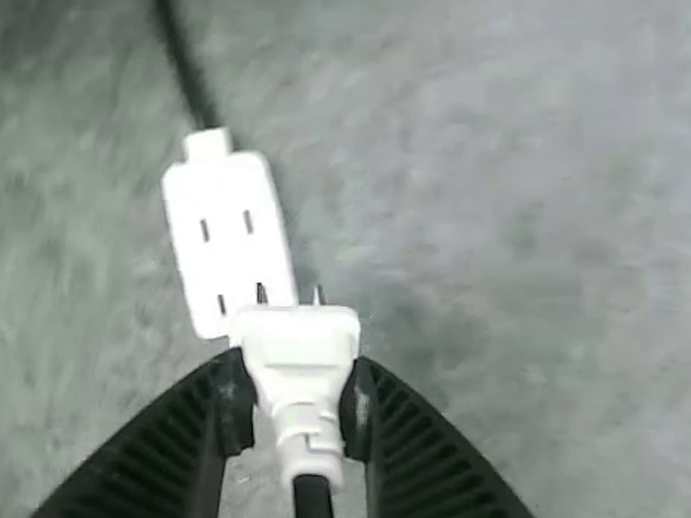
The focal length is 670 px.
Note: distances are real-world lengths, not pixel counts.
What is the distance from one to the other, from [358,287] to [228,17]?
3.51 inches

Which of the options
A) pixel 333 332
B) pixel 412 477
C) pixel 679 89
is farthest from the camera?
pixel 679 89

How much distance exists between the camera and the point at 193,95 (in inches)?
7.45

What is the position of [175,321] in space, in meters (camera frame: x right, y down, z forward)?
(-0.052, 0.019, 0.204)

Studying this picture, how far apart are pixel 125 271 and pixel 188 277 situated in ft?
0.09

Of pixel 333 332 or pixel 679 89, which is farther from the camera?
pixel 679 89

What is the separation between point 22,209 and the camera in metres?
0.19

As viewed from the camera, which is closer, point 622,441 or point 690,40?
point 690,40

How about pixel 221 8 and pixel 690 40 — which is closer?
pixel 221 8

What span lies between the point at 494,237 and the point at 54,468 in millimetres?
159

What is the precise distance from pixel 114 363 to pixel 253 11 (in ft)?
0.37

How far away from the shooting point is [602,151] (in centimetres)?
22.1

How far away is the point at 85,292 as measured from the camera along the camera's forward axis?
196 millimetres

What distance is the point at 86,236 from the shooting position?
192 millimetres

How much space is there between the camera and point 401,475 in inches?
3.84

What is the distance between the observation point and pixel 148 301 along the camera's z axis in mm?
201

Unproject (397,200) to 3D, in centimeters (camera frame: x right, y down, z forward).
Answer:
(1.6, -1.8, 20.9)

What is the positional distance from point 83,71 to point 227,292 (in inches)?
2.80

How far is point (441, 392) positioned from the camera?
0.23 meters

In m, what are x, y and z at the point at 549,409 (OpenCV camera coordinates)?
(0.074, 0.054, 0.242)

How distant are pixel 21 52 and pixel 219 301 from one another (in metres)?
0.08

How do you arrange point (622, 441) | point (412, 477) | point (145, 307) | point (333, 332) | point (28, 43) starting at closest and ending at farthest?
point (412, 477)
point (333, 332)
point (28, 43)
point (145, 307)
point (622, 441)

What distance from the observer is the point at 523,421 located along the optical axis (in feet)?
0.79
